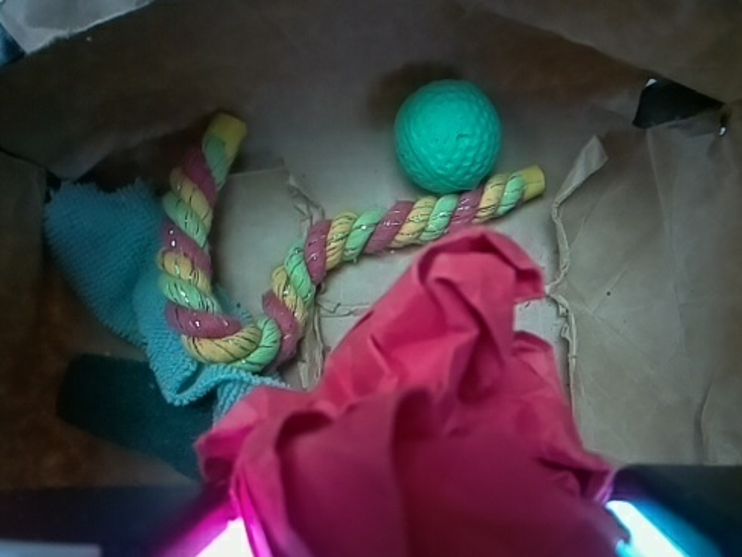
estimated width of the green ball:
0.04m
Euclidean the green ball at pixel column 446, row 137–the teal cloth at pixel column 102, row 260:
0.14m
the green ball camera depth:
0.19m
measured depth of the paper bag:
0.19m
